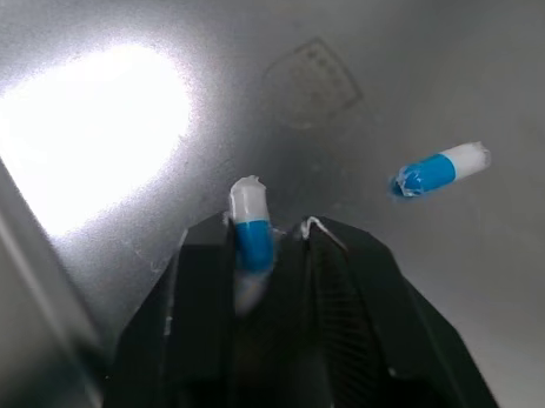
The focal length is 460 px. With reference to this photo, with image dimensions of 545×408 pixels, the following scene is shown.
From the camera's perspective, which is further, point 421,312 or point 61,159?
point 61,159

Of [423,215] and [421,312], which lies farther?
[423,215]

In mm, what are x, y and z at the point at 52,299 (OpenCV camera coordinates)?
(-47, 20, 95)

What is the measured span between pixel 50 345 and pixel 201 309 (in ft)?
0.146

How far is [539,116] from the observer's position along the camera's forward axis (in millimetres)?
130

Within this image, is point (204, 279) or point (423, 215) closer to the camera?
point (204, 279)

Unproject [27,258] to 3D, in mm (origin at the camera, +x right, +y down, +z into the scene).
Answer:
(-53, 12, 96)

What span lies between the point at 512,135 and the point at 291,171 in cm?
6.2

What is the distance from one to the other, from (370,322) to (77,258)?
6.7 cm

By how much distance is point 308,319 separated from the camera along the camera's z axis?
0.098m

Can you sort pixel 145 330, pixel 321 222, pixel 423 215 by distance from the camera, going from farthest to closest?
pixel 423 215 > pixel 321 222 > pixel 145 330

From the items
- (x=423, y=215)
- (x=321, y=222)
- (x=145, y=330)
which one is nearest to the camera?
(x=145, y=330)

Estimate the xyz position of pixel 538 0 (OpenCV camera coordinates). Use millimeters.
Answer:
(78, -60, 140)

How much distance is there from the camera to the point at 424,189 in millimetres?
119

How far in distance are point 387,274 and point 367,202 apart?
44mm

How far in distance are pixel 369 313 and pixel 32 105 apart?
91 millimetres

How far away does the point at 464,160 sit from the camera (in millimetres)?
122

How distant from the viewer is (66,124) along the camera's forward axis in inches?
4.20

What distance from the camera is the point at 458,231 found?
0.119 m

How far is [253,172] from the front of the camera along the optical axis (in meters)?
0.113

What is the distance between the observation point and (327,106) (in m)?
0.121

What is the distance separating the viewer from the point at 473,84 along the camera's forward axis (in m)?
0.129

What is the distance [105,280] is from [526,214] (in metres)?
0.106
